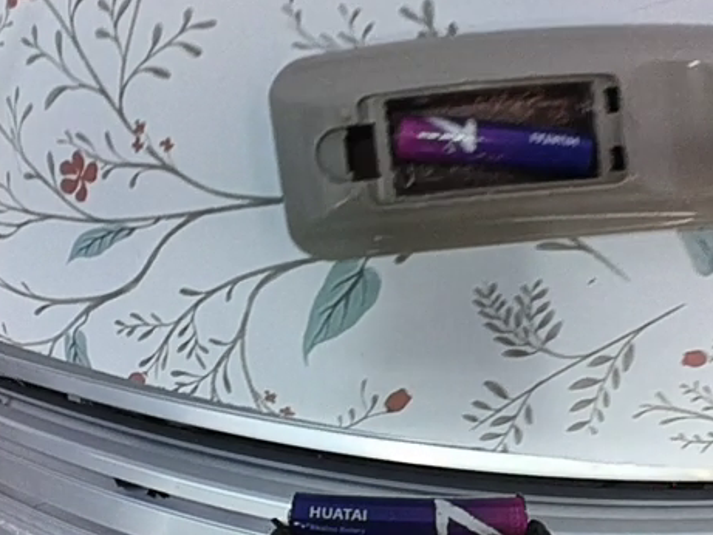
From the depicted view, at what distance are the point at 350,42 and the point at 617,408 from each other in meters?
0.12

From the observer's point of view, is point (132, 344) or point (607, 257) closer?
point (607, 257)

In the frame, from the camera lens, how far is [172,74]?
0.14 meters

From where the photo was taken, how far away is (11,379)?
0.642 ft

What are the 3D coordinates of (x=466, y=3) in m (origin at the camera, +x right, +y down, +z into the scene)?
(0.026, -0.066, 0.119)

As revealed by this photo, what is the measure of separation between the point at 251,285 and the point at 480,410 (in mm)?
74

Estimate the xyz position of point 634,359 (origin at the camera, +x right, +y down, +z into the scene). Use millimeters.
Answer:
(77, 26, 131)

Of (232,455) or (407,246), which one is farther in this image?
(232,455)

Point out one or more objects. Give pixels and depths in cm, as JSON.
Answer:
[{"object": "loose battery", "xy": [410, 518], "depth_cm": 8.6}, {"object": "remote control", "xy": [710, 126], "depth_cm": 9.4}]

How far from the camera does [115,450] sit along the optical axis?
177mm

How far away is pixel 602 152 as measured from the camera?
0.334 ft

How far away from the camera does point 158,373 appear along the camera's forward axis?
161 mm

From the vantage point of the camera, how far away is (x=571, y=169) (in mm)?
105

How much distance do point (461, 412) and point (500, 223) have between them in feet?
0.20

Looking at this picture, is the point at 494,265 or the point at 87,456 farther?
the point at 87,456

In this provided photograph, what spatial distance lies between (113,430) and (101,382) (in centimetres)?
1.9

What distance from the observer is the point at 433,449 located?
0.516ft

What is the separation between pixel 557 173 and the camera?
106 mm
